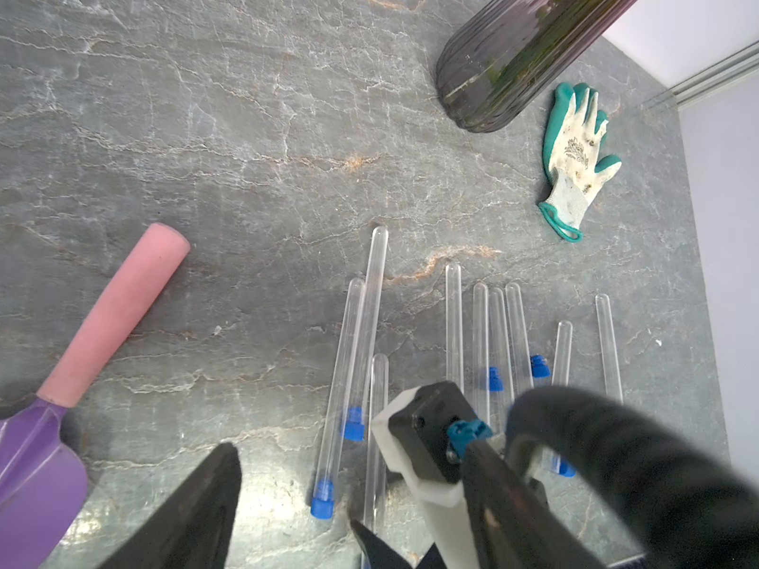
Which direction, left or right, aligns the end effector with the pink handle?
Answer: left
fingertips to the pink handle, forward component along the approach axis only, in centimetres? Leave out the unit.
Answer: 8.0
